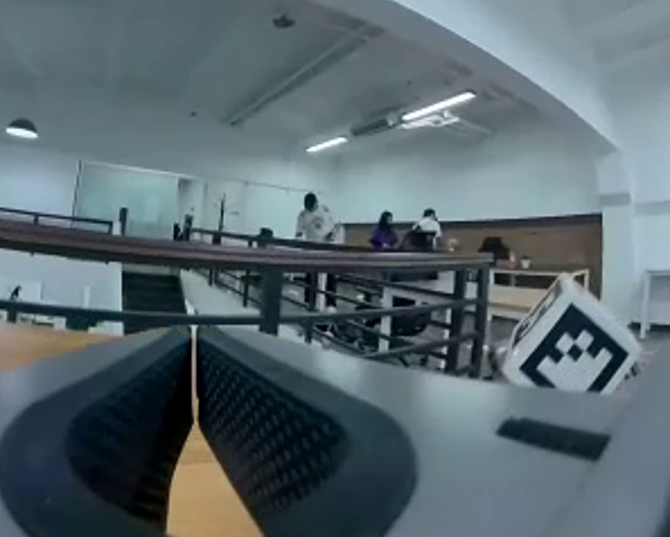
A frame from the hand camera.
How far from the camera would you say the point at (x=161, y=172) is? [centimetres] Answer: about 576.1 cm
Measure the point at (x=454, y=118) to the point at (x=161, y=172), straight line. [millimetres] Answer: about 5206 mm
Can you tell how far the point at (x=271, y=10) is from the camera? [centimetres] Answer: about 311.0 cm
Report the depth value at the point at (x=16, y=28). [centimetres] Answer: about 227.1 cm
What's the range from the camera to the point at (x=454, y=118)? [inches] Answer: about 196.1 in
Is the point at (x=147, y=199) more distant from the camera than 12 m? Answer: nope
